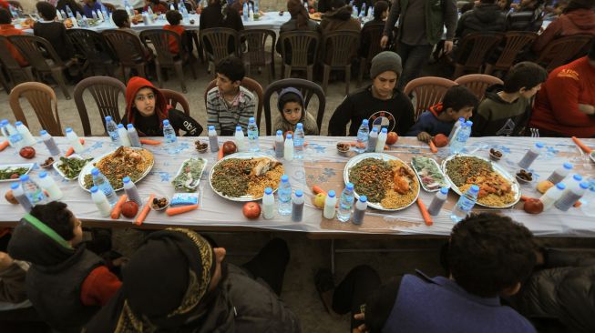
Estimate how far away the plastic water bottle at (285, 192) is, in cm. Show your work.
Opposite edges: (284, 174), (284, 215)
Actual size: about 28.9 cm
Size in pixels = 215 - 174 = 41 px
Focal length: about 290 px
Depth = focal length * actual size / size in pixels = 290 * 28.9 / 41 = 204.4 cm
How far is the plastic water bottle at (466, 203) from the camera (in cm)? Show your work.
Opposite edges: (476, 185), (455, 222)
Actual size: about 29.3 cm
Size in pixels = sqrt((476 - 455)^2 + (222 - 185)^2) = 43 px
Depth = focal length * actual size / size in pixels = 290 * 29.3 / 43 = 197.6 cm
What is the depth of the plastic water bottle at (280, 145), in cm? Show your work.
Opposite edges: (280, 129), (279, 158)
Actual size: about 24.2 cm
Size in pixels = sqrt((280 - 279)^2 + (158 - 129)^2) = 29 px
Depth = focal length * actual size / size in pixels = 290 * 24.2 / 29 = 242.0 cm
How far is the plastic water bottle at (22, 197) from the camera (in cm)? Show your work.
Opposite edges: (12, 182), (29, 212)
Actual size: about 22.3 cm
Size in pixels = sqrt((29 - 12)^2 + (212 - 182)^2) = 34 px
Depth = focal length * actual size / size in pixels = 290 * 22.3 / 34 = 190.2 cm
